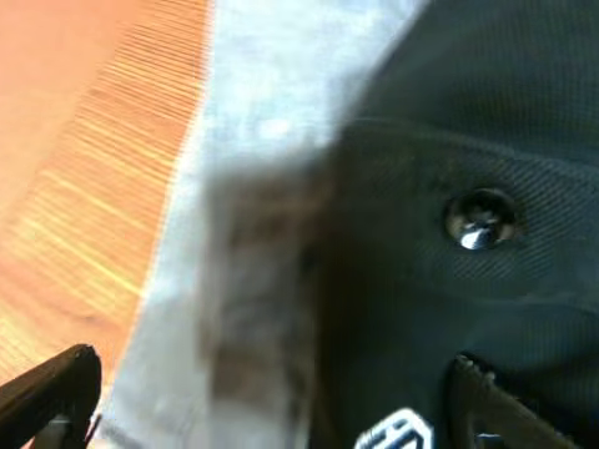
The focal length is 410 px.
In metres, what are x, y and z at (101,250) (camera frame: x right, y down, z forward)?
(-0.116, 0.015, 0.229)

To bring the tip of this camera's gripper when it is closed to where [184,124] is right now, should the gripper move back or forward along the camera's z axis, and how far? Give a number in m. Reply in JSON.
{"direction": "forward", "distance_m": 0.145}

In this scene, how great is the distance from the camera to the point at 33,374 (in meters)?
0.072

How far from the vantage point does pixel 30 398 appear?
0.219 feet

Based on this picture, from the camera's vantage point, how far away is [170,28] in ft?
0.868

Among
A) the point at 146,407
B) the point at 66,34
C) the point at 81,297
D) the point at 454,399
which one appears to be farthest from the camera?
the point at 66,34

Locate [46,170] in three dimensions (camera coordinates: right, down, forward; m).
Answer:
(-0.168, -0.036, 0.257)

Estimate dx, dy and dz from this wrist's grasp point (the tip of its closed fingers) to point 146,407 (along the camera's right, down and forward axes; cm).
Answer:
(-5.4, 3.9, 6.2)

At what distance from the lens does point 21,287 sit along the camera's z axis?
236mm

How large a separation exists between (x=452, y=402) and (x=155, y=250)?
0.172 meters

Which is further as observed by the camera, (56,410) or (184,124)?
(184,124)

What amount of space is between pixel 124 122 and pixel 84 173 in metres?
0.041

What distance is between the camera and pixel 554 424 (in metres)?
0.065

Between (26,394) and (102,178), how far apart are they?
20.1cm

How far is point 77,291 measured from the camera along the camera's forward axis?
0.740ft

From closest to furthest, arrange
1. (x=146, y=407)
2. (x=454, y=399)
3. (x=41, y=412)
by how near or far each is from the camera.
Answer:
(x=41, y=412)
(x=454, y=399)
(x=146, y=407)

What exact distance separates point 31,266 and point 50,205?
0.040 meters

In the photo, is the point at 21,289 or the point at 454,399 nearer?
the point at 454,399

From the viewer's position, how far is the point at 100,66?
27.0cm

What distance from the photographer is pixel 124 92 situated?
259mm

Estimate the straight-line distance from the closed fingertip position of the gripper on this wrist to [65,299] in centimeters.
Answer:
18.4

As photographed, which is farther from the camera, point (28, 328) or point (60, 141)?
point (60, 141)

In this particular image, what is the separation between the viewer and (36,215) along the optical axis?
249 millimetres

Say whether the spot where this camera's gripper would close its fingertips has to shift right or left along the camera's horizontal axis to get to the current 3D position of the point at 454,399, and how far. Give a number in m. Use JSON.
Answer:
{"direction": "right", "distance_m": 0.042}

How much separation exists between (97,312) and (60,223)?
2.58 inches

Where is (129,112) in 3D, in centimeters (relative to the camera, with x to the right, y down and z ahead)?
(-10.9, -7.2, 25.3)

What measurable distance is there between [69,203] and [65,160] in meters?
0.032
